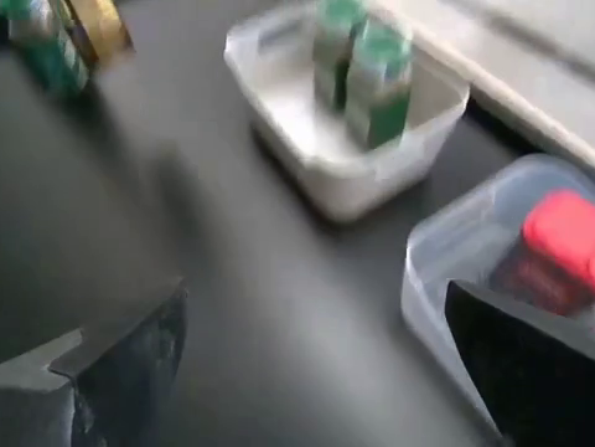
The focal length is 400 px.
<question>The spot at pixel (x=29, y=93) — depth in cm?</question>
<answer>48.4 centimetres</answer>
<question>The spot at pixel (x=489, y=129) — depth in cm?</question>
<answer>41.3 centimetres</answer>
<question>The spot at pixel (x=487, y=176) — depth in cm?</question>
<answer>38.2 centimetres</answer>
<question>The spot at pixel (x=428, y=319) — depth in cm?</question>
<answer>26.6 centimetres</answer>
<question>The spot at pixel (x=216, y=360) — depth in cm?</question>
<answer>30.8 centimetres</answer>
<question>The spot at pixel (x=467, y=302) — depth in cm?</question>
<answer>9.6 centimetres</answer>
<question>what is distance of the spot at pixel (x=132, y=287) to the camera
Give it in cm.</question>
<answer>34.4 centimetres</answer>
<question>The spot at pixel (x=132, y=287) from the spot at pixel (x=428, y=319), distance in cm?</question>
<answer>24.3 centimetres</answer>
